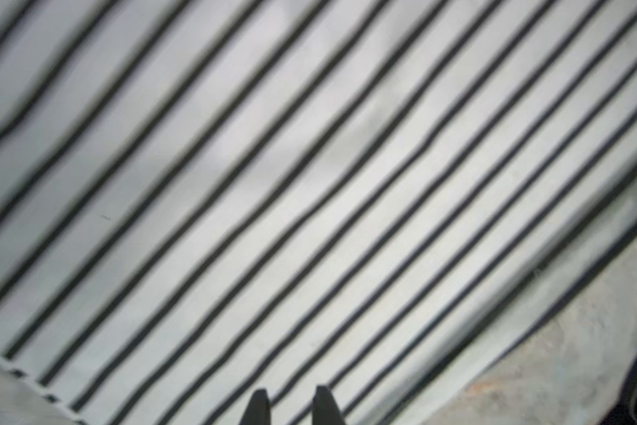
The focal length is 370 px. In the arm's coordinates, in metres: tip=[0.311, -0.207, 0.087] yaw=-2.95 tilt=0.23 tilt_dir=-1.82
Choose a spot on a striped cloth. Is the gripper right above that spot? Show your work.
Striped cloth: at (212, 119)
Where the gripper would land: (269, 263)
Offset right in the picture ≈ -0.023 m
Offset up in the picture ≈ 0.061 m
Picture right, in the arm's axes = (cos(yaw), sin(yaw)) = (cos(-2.95), sin(-2.95)) = (-0.982, -0.190)
Picture up, in the arm's axes = (-sin(yaw), cos(yaw)) = (0.190, -0.982)
Move = offset right × picture right + offset up × picture up = -0.023 × (-0.982, -0.190) + 0.061 × (0.190, -0.982) = (0.034, -0.056) m
Target = tip + move = (0.311, -0.207) + (0.034, -0.056) = (0.345, -0.263) m
Length of the move = √(0.034² + (-0.056)²) = 0.066 m
Lined up (within 0.02 m)? 0.066 ≥ 0.02, so no
